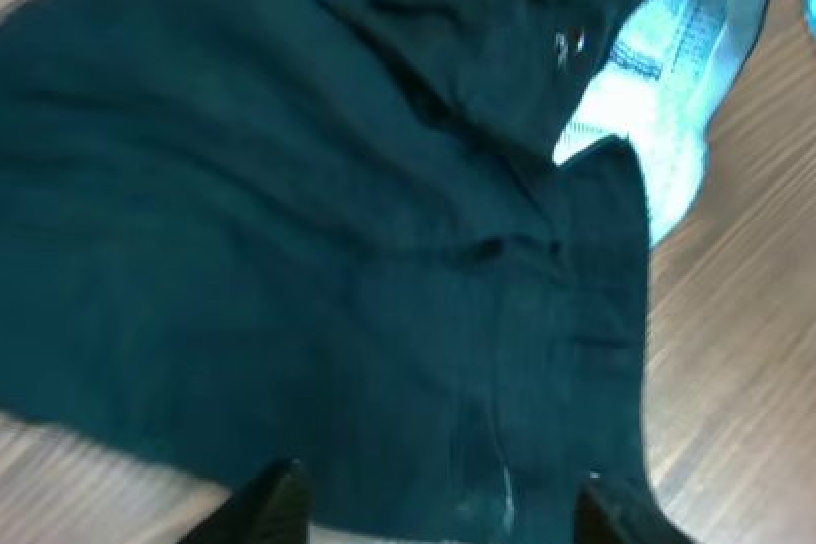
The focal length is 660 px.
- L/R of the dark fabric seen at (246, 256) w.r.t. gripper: left
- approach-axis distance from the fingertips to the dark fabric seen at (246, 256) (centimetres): 24.8
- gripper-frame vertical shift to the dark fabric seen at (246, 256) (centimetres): down 8.1
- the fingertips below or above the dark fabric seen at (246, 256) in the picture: below
